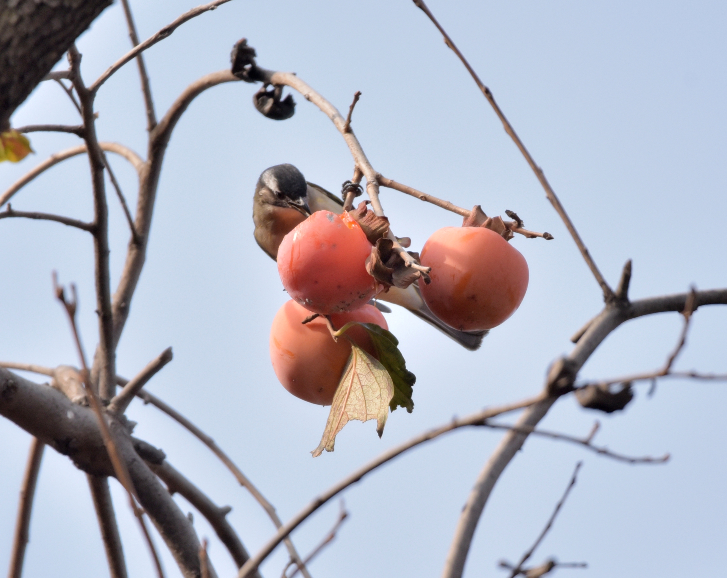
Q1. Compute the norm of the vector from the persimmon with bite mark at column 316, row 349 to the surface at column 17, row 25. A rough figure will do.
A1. 21cm

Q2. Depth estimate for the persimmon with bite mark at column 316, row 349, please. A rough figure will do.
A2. 60cm

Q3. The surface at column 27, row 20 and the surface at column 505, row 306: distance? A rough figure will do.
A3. 26cm

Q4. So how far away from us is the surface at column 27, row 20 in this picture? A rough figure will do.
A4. 51cm

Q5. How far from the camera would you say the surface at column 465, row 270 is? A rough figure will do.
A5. 57cm

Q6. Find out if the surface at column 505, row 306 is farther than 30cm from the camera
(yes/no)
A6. yes

